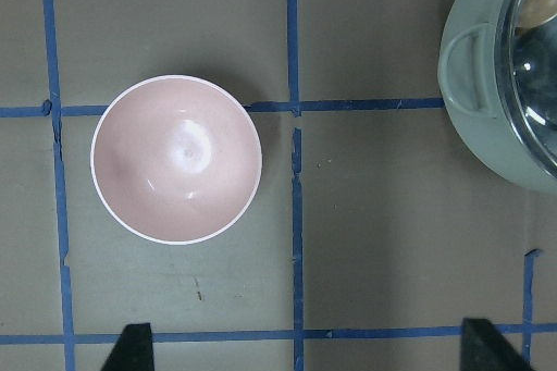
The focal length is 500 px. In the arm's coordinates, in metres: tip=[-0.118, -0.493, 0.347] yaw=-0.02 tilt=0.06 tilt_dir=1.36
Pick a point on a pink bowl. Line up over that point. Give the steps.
Pink bowl: pixel (175, 160)
Spot straight below the gripper: (275, 193)
Gap right in the picture ≈ -0.098 m
Gap up in the picture ≈ 0.035 m
Picture right, in the arm's axes = (cos(yaw), sin(yaw)) = (cos(-0.02), sin(-0.02)) = (1.000, -0.020)
Picture up, in the arm's axes = (-sin(yaw), cos(yaw)) = (0.020, 1.000)
Move = gap right × picture right + gap up × picture up = -0.098 × (1.000, -0.020) + 0.035 × (0.020, 1.000) = (-0.097, 0.037) m
Goal = tip + move = (-0.118, -0.493) + (-0.097, 0.037) = (-0.215, -0.456) m
Length of the move = √((-0.097)² + 0.037²) = 0.104 m
Lined up before moving (within 0.02 m)? 0.104 ≥ 0.02, so no
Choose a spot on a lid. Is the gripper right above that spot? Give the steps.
Lid: pixel (552, 49)
Spot straight below the gripper: (275, 193)
Gap right in the picture ≈ 0.255 m
Gap up in the picture ≈ 0.133 m
Picture right, in the arm's axes = (cos(yaw), sin(yaw)) = (cos(-0.02), sin(-0.02)) = (1.000, -0.020)
Picture up, in the arm's axes = (-sin(yaw), cos(yaw)) = (0.020, 1.000)
Move = gap right × picture right + gap up × picture up = 0.255 × (1.000, -0.020) + 0.133 × (0.020, 1.000) = (0.258, 0.128) m
Goal = tip + move = (-0.118, -0.493) + (0.258, 0.128) = (0.140, -0.365) m
Length of the move = √(0.258² + 0.128²) = 0.288 m
Lined up (within 0.02 m)? 0.288 ≥ 0.02, so no
